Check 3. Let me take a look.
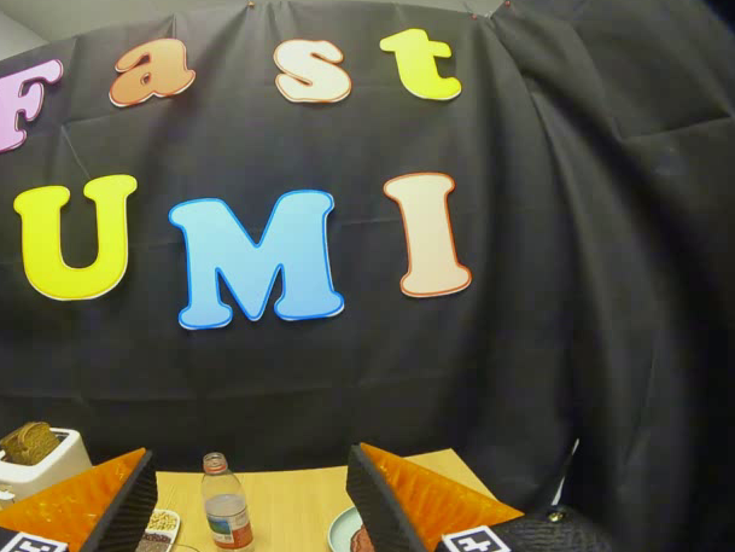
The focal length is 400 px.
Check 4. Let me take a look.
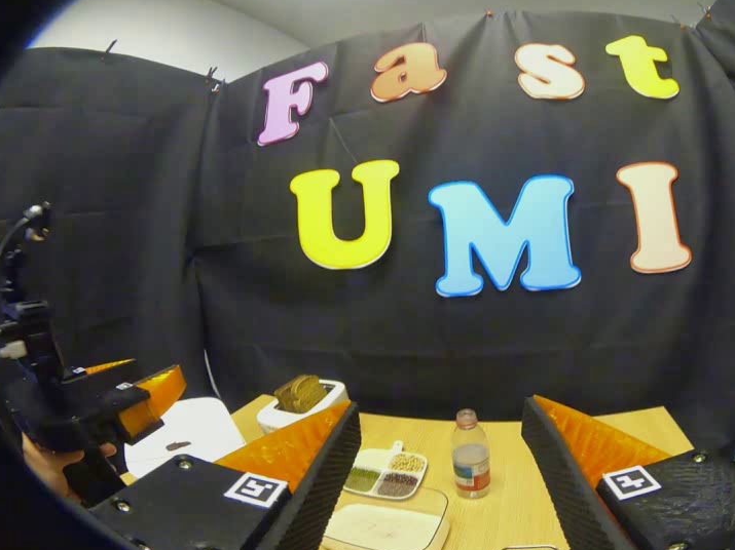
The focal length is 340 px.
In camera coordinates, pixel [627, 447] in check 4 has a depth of 0.070 m.
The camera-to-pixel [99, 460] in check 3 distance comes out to 0.643 m.
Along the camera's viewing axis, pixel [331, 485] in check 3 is 0.623 m out.
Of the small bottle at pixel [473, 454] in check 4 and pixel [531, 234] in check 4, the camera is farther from pixel [531, 234] in check 4.
